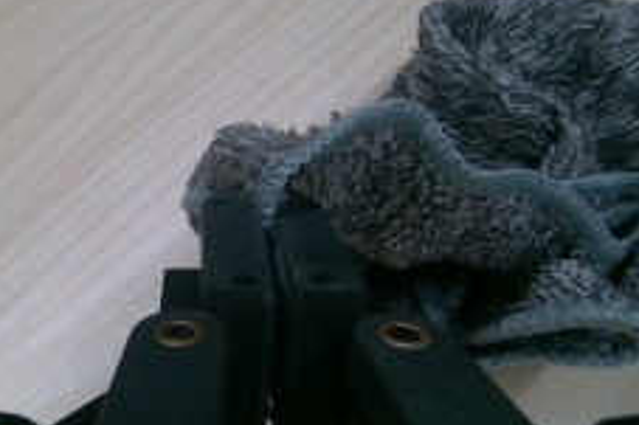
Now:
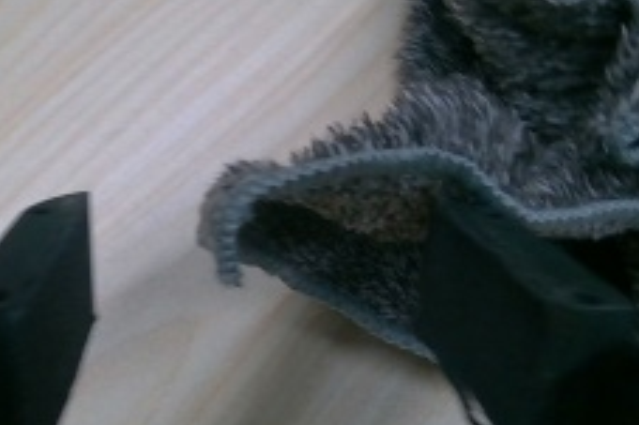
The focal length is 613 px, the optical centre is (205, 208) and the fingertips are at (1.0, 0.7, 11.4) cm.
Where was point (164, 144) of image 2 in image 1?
[167, 239]
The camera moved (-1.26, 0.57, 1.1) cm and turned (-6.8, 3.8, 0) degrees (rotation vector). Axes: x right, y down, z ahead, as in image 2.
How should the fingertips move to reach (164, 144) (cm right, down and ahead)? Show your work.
Match in image 1: (167, 239)
Lens distortion: small
Without the rotation = (167, 239) rotated by (6.8, -3.8, 0) degrees = (126, 166)
Disparity in x = 126 − 164 = -38 px
Pixels from centre = 126 − 205 = -79 px
Depth = (focal length × move right − pixels from centre × move ahead) / disparity = (613 × (-1.26) − (-79) × 1.1) / (-38) = (-772.38 − (-86.9)) / (-38) = -685.48 / (-38) = 18.0 cm
Right of the camera = (x − centre x) × depth / focal length = (164 − 205) × 18.0 / 613 = -1.2 cm
Down from the camera = (y − centre y) × depth / focal length = (144 − 208) × 18.0 / 613 = -1.9 cm
From the fingertips = (right, down, depth) − fingertips = (-1.2, -1.9, 18.0) − (1.0, 0.7, 11.4) = (-2.2, -2.6, 6.6) cm
Would closing now pinch that exact spot? no
